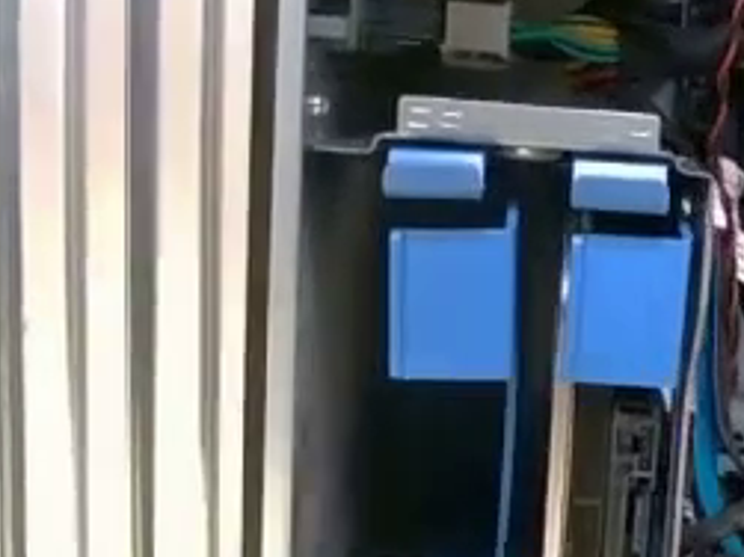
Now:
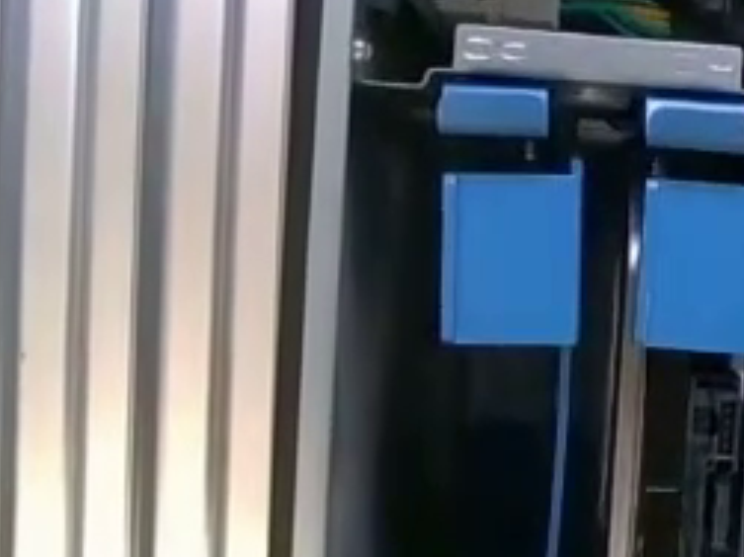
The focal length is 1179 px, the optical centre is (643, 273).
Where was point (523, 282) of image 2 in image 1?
[463, 324]
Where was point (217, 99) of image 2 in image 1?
[200, 85]
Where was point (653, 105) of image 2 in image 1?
[579, 167]
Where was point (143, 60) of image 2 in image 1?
[128, 48]
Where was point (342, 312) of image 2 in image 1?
[301, 355]
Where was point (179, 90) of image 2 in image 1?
[163, 77]
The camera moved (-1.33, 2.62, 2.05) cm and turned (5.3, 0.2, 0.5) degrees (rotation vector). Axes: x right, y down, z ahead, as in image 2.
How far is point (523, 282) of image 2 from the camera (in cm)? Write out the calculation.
In image 1: (463, 324)
Lens distortion: small
With the camera's turn undone = (463, 324) rotated by (-5.3, -0.2, -0.5) degrees = (458, 436)
Shift in y = 436 - 282 = 154 px
Pixels from centre = 436 - 273 = 163 px
Depth = (focal length * move down - pixels from centre * move ahead) / shift = (1179 * 2.62 - 163 * 2.05) / 154 = (3088.98 - 334.15) / 154 = 2754.83 / 154 = 17.9 cm
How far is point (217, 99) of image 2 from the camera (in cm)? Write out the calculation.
In image 1: (200, 85)
Lens distortion: small
With the camera's turn undone = (200, 85) rotated by (-5.3, -0.2, -0.5) degrees = (199, 199)
Shift in y = 199 - 99 = 100 px
Pixels from centre = 199 - 273 = -74 px
Depth = (focal length * move down - pixels from centre * move ahead) / shift = (1179 * 2.62 - (-74) * 2.05) / 100 = (3088.98 - (-151.7)) / 100 = 3240.68 / 100 = 32.4 cm
